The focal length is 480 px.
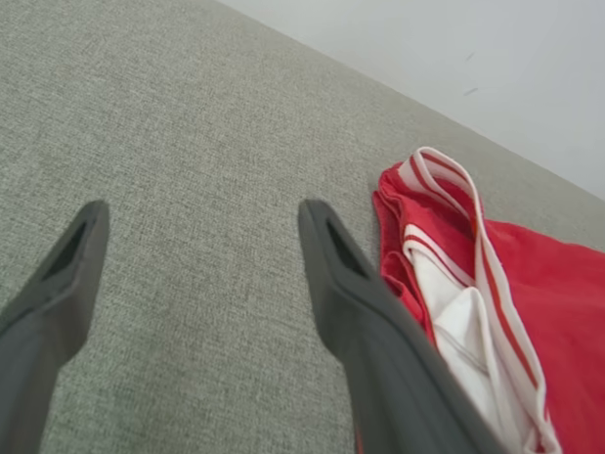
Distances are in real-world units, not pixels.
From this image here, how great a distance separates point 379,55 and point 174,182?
468 mm

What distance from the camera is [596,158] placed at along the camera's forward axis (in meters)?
0.70

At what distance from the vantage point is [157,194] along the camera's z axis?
179 mm

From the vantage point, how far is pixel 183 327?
0.15 metres

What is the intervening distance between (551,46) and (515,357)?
52.2 centimetres

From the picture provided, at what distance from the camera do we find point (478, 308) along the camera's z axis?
0.657ft

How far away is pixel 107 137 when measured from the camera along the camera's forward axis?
0.18 metres

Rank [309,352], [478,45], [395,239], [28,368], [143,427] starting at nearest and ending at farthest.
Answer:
[28,368] → [143,427] → [309,352] → [395,239] → [478,45]

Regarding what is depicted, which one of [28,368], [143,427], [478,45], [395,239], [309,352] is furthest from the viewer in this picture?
[478,45]

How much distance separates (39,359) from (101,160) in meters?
0.12

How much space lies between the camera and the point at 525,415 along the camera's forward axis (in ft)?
0.60

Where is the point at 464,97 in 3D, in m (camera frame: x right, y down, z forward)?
(0.197, -0.161, 0.634)

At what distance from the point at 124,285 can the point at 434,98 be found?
55.8 cm

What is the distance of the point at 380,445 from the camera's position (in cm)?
7.2

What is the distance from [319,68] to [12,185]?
26.3 centimetres

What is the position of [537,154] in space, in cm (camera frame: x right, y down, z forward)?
(30.0, -9.7, 69.4)

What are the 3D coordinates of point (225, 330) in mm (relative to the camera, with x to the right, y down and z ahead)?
(-26, 35, 163)

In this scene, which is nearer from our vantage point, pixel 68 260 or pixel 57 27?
pixel 68 260

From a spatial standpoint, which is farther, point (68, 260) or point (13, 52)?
point (13, 52)

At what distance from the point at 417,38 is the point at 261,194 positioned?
449 millimetres

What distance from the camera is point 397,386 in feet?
0.24

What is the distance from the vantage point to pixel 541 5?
56.3 cm

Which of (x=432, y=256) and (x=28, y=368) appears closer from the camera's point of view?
(x=28, y=368)
